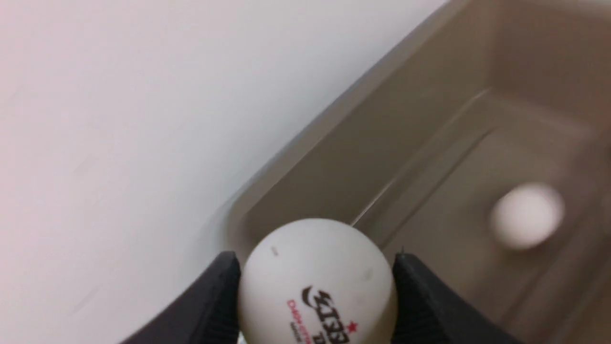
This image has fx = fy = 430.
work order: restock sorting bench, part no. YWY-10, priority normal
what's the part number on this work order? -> the part number is YWY-10.
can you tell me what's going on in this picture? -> a gripper with dark fingers has a white ball with dark red print between them. behind it there's a brown open box on a pale surface, with another blurry white round thing inside the box.
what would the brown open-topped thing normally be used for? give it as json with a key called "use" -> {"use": "holding or storing things"}
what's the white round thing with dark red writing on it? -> a printed ball
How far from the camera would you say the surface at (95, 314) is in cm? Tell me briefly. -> About 28.3 centimeters from the camera.
